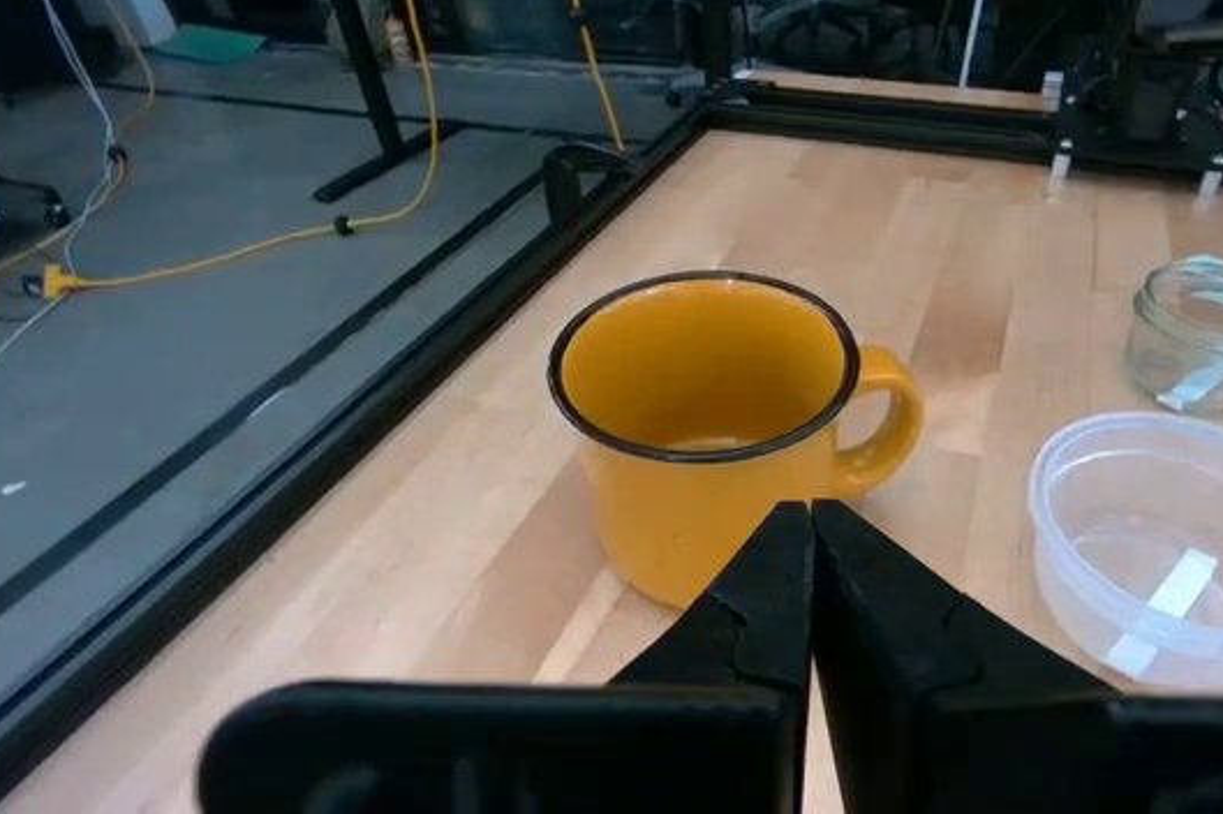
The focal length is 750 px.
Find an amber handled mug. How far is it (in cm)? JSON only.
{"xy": [713, 366], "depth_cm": 32.3}
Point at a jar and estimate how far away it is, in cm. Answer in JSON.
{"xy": [1214, 327], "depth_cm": 37.8}
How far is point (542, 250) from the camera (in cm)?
49.9
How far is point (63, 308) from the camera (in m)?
2.090
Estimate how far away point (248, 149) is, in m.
2.976
